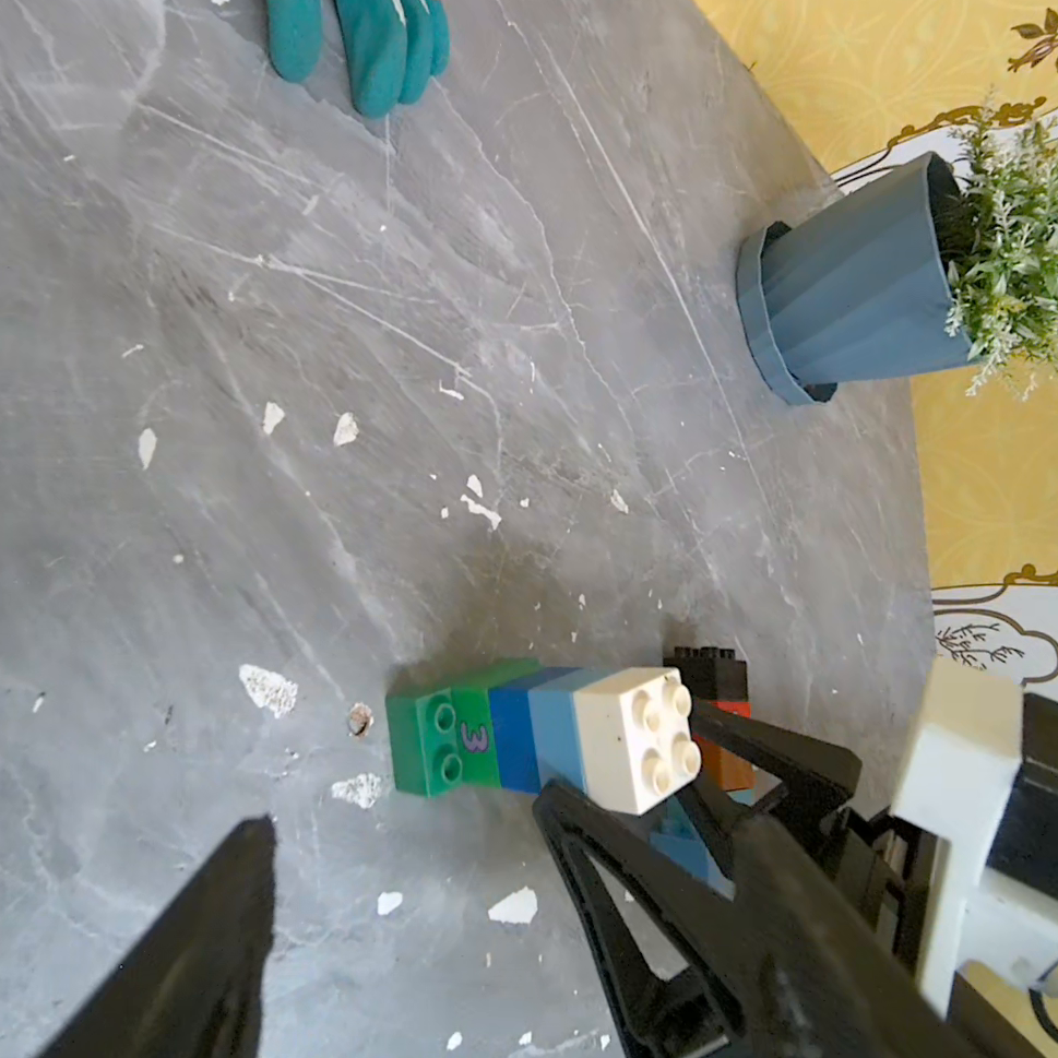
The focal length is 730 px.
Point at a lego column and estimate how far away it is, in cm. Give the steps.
Location: (557, 736)
Endpoints: (392, 735), (693, 740)
Size in the image = √((693 - 392)² + (740 - 735)²) = 301 px
Actual size ≈ 10.3 cm
Distance = focal length × actual size / size in the image = 730 × 10.3 / 301 = 25.0 cm
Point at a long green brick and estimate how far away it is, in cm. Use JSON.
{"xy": [437, 741], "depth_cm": 25.5}
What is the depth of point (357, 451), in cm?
27.6
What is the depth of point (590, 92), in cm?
43.7
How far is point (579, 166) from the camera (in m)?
0.416
